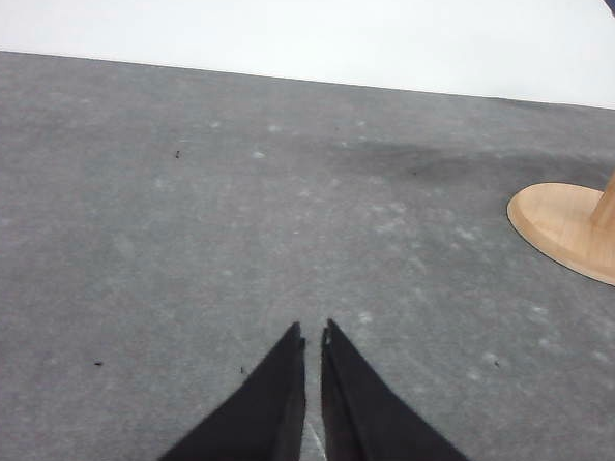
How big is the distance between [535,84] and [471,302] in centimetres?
57.2

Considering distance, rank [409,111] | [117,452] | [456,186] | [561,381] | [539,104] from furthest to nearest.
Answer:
[539,104] > [409,111] > [456,186] > [561,381] > [117,452]

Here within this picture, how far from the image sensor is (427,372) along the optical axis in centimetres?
26.8

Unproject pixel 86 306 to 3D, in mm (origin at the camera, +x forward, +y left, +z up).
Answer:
(280, 130, -45)

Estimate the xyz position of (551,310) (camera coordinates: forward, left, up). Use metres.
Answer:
(0.328, -0.170, -0.056)

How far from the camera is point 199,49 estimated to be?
67.4 centimetres

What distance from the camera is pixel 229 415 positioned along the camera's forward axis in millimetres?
82

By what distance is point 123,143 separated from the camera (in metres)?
0.463

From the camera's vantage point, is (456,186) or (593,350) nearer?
(593,350)

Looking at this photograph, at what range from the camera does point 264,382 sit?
93 millimetres

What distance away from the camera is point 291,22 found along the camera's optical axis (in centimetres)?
66.6

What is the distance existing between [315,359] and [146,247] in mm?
248

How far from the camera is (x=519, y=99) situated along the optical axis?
761mm

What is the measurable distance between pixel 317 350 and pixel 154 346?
175 millimetres

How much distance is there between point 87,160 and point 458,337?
0.345 meters

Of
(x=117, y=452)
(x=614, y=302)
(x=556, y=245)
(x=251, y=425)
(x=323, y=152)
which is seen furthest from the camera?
(x=323, y=152)

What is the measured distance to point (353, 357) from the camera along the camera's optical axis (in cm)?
10.2

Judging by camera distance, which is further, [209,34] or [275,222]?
[209,34]

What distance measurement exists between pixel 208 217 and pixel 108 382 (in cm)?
16.0

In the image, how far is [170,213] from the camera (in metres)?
0.371

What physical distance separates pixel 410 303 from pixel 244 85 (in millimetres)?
451

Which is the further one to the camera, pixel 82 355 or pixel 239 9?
pixel 239 9

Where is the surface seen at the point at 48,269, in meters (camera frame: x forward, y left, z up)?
(0.302, 0.164, -0.025)
